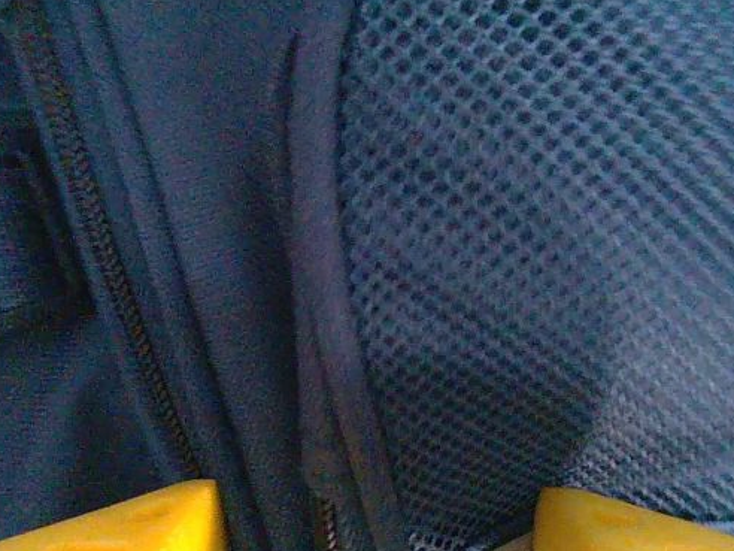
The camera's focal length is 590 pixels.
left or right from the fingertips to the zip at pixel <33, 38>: left
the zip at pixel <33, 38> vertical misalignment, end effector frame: 69 mm up
